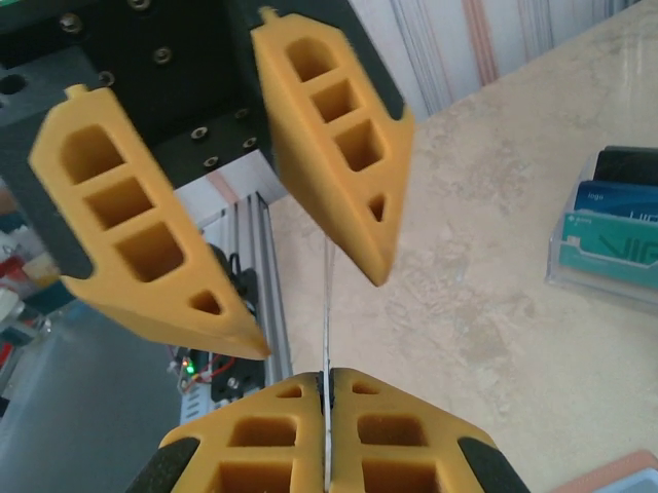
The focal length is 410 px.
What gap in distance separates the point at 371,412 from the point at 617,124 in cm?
56.2

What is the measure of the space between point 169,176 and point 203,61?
0.042 meters

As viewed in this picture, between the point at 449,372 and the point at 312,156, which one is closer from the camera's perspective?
the point at 312,156

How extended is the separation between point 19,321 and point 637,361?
0.975m

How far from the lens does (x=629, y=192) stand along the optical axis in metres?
0.345

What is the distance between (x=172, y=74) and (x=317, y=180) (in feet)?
0.171

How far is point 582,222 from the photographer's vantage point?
0.359m

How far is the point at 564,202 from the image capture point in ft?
1.451

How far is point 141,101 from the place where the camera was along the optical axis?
0.373 feet

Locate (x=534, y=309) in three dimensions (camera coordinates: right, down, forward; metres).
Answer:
(0.195, 0.062, 0.379)

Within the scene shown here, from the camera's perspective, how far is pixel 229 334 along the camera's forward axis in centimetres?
8.0

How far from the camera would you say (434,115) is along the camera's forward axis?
0.681 meters

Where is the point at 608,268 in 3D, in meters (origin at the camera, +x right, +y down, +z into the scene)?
(0.247, 0.022, 0.352)

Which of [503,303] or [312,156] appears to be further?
[503,303]

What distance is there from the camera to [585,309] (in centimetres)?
35.7

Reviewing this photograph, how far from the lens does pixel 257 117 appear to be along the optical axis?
12.8 cm

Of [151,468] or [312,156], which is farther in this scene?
[312,156]
